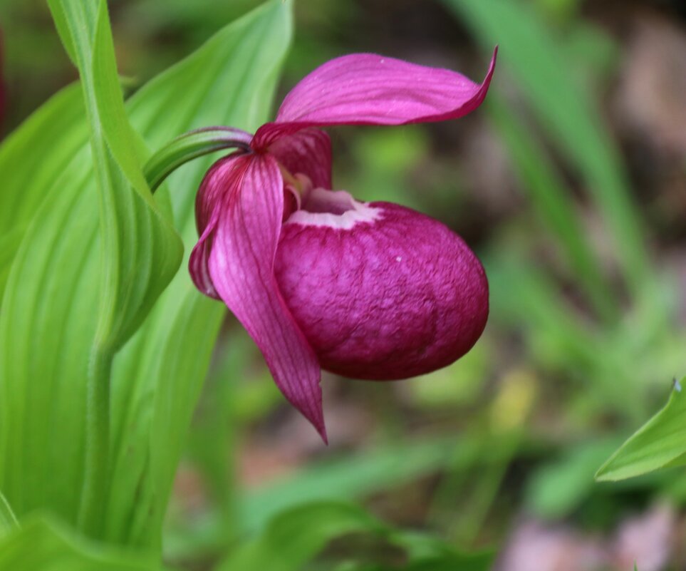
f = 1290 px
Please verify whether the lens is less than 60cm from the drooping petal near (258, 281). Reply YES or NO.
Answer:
YES
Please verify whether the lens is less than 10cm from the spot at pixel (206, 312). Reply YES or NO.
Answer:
NO
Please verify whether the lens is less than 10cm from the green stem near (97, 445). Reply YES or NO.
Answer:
NO
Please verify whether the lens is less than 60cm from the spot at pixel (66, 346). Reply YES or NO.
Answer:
YES
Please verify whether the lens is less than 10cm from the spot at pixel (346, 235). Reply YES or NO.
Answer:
NO
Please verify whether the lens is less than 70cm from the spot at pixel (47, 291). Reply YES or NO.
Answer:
YES
